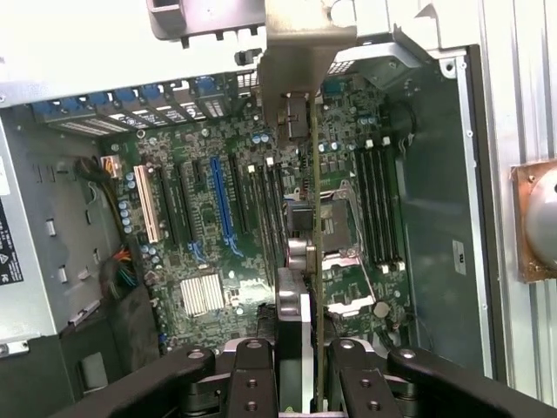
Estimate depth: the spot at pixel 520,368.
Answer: About 47cm.
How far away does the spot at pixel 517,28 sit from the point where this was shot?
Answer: About 42cm.
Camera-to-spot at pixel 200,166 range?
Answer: About 39cm.
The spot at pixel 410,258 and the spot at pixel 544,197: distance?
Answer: About 19cm.
